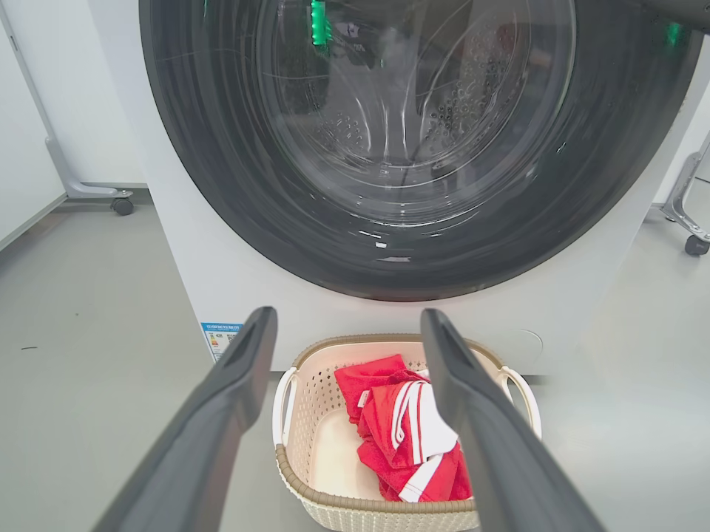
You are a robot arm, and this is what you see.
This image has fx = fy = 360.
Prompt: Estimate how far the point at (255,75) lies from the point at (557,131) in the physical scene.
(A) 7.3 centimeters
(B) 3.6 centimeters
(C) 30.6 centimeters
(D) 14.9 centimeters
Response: C

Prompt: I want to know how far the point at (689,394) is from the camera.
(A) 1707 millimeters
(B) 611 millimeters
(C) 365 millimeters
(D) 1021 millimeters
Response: B

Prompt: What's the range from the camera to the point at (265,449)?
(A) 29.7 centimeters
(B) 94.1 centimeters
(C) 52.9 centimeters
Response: C

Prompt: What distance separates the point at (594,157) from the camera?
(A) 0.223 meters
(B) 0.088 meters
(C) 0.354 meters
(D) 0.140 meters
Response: C

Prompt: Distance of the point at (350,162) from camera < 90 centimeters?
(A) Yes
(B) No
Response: A

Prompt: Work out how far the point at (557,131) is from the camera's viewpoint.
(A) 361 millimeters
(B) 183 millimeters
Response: A

